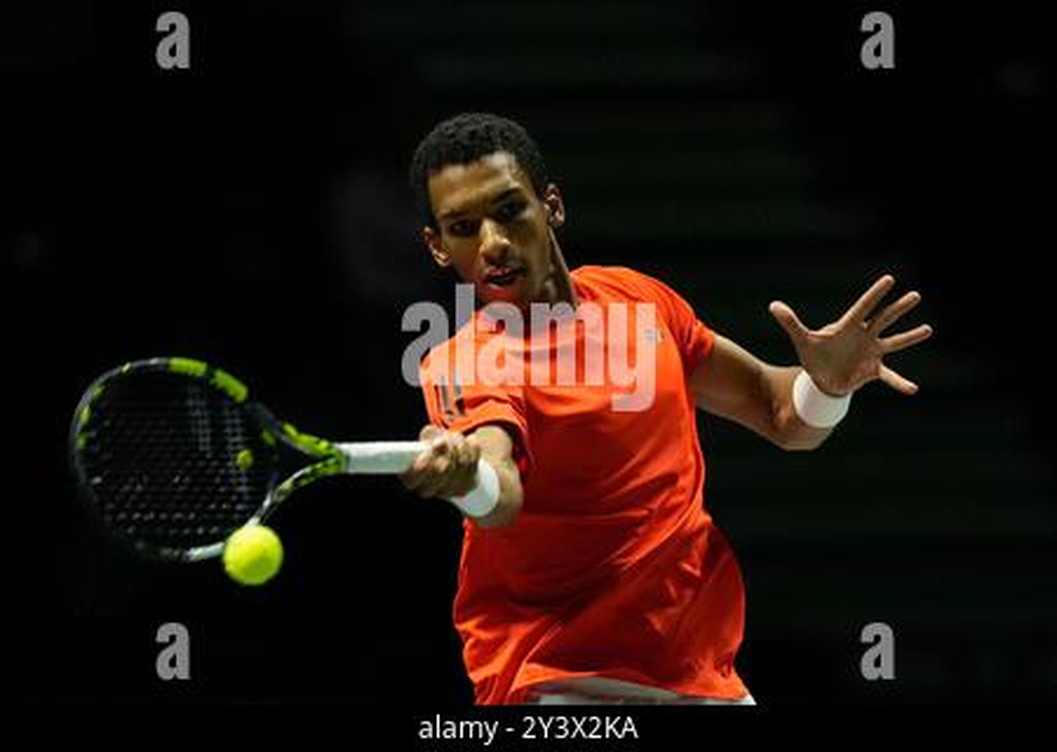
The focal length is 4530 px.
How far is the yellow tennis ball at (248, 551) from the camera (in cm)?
574.2
